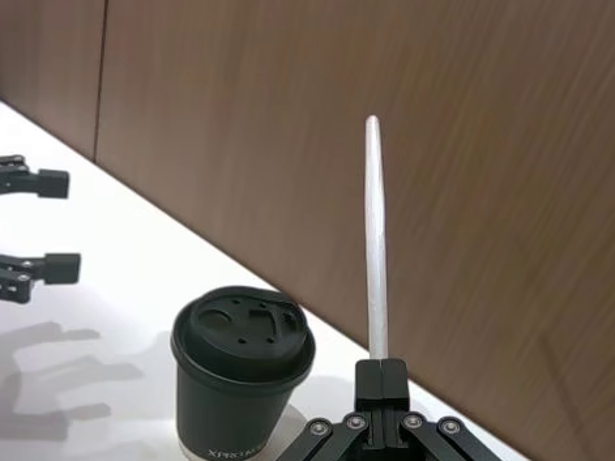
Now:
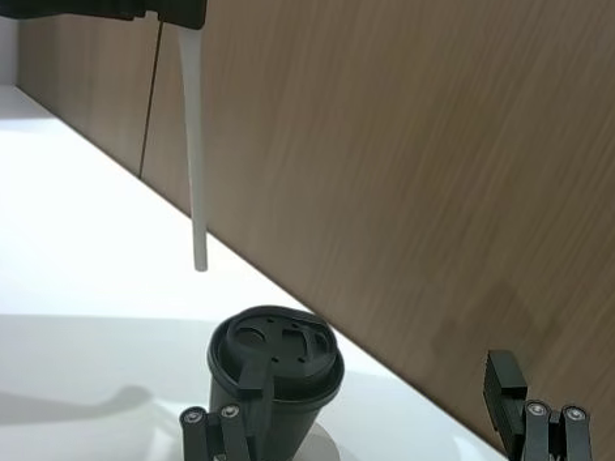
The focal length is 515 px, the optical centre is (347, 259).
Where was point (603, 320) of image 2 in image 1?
[574, 287]
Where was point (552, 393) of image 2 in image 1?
[526, 363]
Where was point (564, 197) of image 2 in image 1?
[533, 164]
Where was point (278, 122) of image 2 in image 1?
[237, 96]
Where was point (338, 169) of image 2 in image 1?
[302, 143]
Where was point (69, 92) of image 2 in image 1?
[12, 72]
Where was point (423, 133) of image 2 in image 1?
[388, 103]
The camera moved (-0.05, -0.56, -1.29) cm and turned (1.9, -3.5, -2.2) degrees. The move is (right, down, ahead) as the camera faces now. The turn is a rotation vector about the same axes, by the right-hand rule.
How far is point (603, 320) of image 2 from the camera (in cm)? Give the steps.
Same point in image 1: (574, 287)
Lens distortion: small
Corrected for the turn = (574, 287) rotated by (-1.9, 3.5, 2.2) degrees = (612, 315)
Disparity in x = 612 - 603 = 9 px, too small to triangulate
Depth by eye ≈ 38.3 cm
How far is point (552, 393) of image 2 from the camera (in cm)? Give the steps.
Same point in image 1: (526, 363)
Lens distortion: small
Corrected for the turn = (526, 363) rotated by (-1.9, 3.5, 2.2) degrees = (559, 391)
Disparity in x = 559 - 552 = 7 px, too small to triangulate
Depth by eye ≈ 42.0 cm
